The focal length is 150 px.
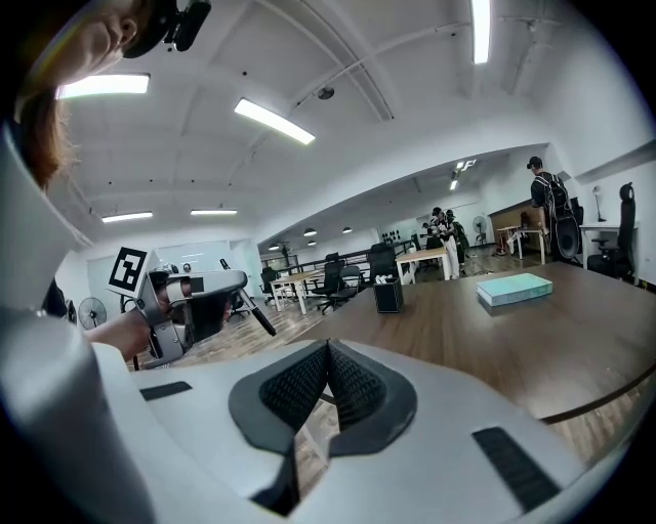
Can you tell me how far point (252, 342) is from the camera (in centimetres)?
207.2

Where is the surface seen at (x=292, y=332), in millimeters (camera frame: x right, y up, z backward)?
(-549, -1068, -2211)

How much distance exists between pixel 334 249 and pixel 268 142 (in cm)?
362.0

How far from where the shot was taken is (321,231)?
17.461 feet

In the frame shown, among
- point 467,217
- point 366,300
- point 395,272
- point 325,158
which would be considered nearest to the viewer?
point 366,300

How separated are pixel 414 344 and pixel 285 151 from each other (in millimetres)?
4069

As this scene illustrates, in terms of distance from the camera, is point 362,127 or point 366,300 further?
point 362,127

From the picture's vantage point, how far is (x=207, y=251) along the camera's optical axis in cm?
393.5

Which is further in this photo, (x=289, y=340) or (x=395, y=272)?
(x=395, y=272)

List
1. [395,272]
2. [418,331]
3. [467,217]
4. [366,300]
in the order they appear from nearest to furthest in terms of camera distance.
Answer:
[418,331], [366,300], [395,272], [467,217]

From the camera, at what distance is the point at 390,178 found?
2.493m

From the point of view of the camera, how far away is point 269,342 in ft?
6.541

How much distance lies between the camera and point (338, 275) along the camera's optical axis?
279.2cm

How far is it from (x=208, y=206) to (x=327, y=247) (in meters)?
4.187

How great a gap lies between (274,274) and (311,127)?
3.964 m

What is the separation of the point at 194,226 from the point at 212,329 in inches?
209.41

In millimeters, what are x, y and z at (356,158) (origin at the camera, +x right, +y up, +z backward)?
(560, 2129, -2795)

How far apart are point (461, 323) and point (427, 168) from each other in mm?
2789

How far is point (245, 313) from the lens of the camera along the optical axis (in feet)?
12.613

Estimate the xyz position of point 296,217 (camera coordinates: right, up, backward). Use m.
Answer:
(-0.851, 1.191, -3.989)

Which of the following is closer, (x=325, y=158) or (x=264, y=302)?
(x=325, y=158)

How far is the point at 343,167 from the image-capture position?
9.813ft

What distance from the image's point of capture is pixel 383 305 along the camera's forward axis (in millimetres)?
555
